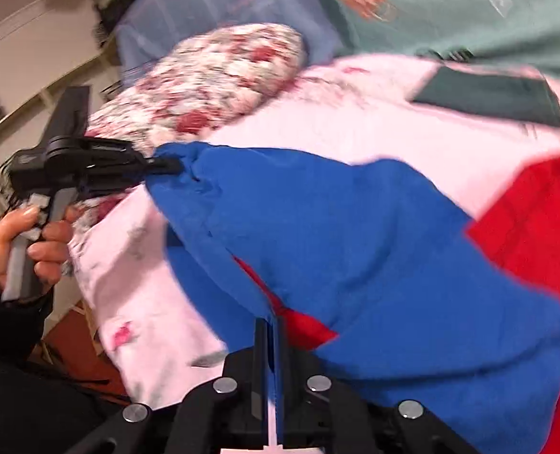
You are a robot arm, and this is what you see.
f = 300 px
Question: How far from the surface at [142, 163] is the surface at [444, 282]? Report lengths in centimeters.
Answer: about 26.5 centimetres

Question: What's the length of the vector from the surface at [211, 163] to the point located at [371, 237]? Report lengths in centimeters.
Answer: about 17.8 centimetres

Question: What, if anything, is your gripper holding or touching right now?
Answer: The gripper at the bottom of the view appears to be touching or pinching the blue fabric.

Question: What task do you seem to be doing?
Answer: It looks like blue and red fabric is being spread out or folded on a bed.

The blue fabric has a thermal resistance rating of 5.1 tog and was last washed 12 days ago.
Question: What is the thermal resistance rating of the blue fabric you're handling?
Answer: 5.1 tog

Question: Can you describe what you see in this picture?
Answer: A blue and red piece of fabric is being handled over a bed with pink floral bedding and a floral pillow, with a second gripper held by a person's hand at the left.

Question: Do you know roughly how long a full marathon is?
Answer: About 42.2 kilometres

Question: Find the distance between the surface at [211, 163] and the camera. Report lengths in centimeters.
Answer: about 28.5 centimetres

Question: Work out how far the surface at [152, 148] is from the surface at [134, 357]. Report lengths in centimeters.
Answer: about 44.1 centimetres

